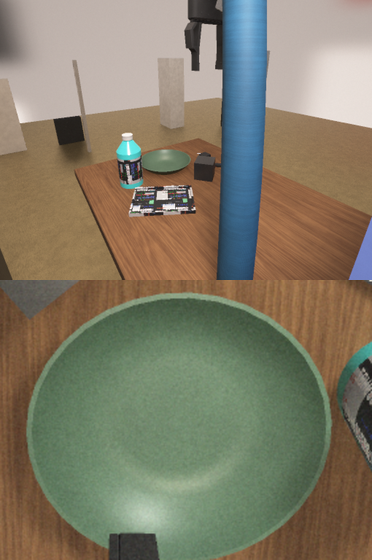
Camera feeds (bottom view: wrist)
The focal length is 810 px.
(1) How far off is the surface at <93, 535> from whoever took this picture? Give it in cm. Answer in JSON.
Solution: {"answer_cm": 49.1}
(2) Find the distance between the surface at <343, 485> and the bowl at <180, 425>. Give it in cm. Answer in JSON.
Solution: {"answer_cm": 11.5}
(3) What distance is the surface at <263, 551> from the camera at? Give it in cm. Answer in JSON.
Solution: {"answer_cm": 54.6}
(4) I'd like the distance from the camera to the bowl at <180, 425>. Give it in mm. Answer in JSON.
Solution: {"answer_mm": 496}
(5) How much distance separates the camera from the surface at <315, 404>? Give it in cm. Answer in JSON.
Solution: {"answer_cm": 46.6}
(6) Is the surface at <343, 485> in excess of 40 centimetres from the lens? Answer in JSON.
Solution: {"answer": true}
